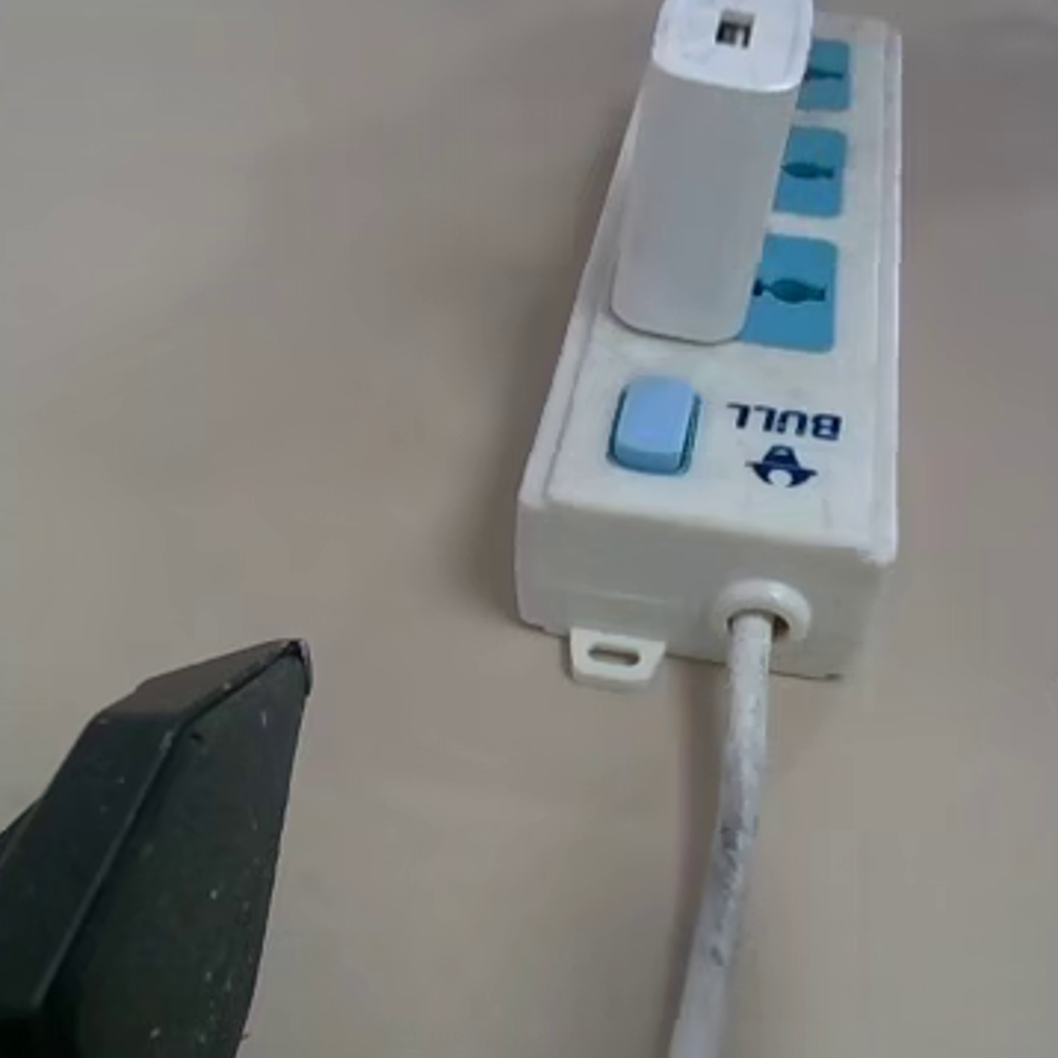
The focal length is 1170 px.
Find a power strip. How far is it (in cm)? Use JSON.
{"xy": [707, 483], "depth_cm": 16.9}
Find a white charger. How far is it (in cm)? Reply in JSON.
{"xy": [728, 63], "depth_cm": 15.7}
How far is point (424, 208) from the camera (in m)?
0.259
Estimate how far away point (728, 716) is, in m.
0.171
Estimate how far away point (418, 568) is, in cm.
19.9
